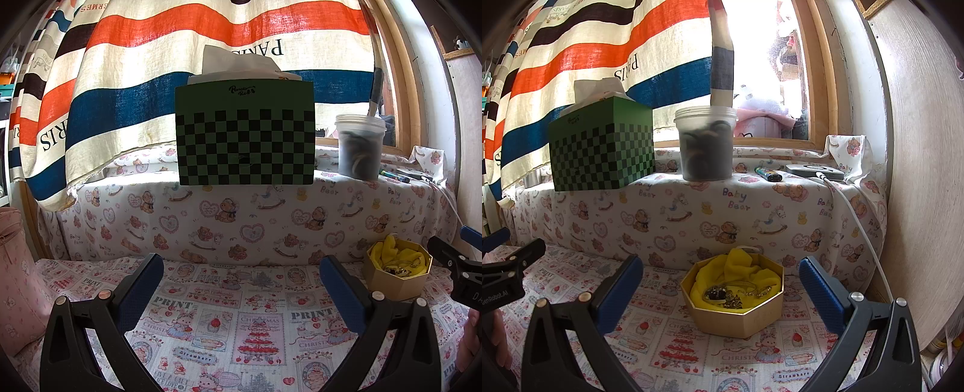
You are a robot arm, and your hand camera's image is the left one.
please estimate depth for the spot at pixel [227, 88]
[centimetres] 18.8 centimetres
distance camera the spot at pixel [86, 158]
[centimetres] 16.6 centimetres
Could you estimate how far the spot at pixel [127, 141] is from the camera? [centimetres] 23.5 centimetres
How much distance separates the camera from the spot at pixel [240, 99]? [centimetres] 19.2 centimetres
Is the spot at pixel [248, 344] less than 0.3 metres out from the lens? yes
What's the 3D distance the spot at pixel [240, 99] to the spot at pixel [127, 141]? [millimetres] 180 millimetres
